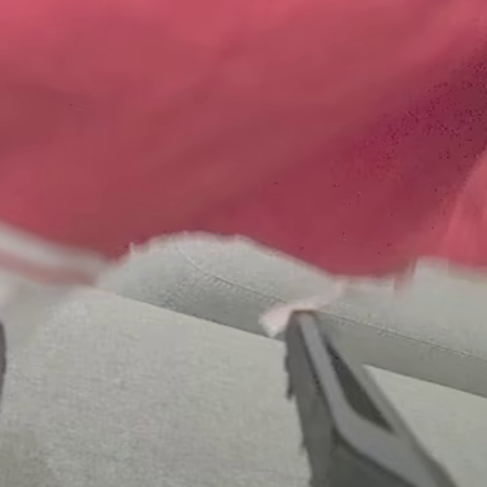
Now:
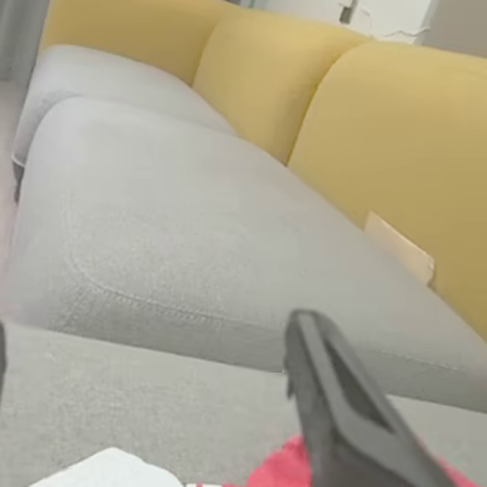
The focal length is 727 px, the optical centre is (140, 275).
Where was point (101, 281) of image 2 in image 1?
[202, 264]
